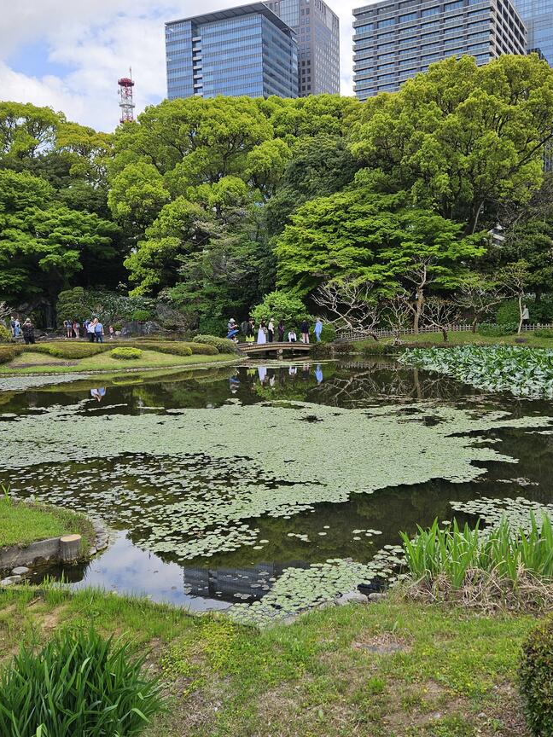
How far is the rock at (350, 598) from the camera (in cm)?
398.0
